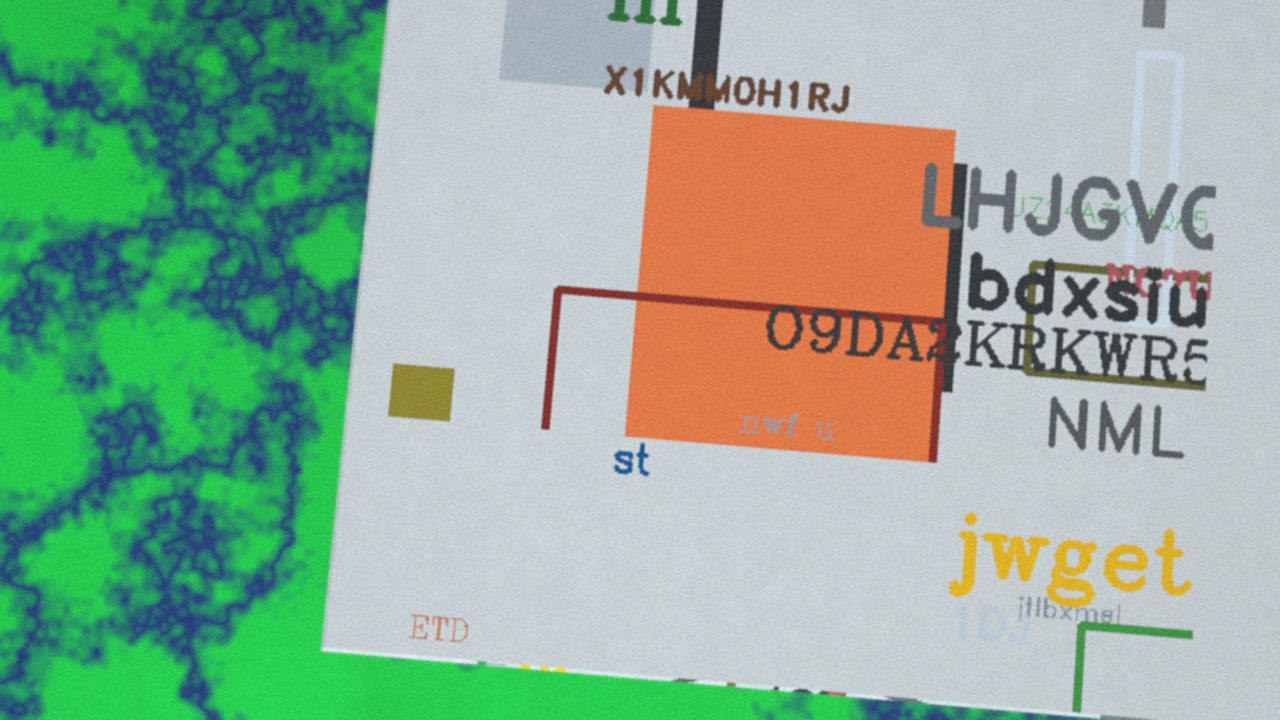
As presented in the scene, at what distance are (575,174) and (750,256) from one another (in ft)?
0.127

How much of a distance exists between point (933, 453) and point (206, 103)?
19.0 centimetres

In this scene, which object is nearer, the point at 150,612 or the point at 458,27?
the point at 458,27

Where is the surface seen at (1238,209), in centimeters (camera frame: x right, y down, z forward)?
(11.9, -3.0, 34.6)

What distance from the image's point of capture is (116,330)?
40.2cm

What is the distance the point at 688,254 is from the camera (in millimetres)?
345

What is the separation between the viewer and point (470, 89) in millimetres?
349

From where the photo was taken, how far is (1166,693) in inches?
13.22

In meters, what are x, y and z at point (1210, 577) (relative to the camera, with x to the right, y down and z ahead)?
(0.111, 0.042, 0.338)

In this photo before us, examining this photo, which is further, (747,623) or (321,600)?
(321,600)

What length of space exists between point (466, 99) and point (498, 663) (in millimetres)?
112

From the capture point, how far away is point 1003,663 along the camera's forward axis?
33.6cm

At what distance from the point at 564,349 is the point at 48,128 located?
149 mm

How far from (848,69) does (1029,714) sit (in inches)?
6.01

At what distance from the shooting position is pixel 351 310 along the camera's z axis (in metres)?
0.403

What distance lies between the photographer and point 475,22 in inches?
13.78

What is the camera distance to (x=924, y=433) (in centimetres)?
34.1

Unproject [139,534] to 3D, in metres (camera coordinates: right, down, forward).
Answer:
(-0.115, 0.040, 0.397)

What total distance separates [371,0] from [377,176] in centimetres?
8.1

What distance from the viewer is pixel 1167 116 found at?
348 mm

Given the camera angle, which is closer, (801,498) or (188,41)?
(801,498)
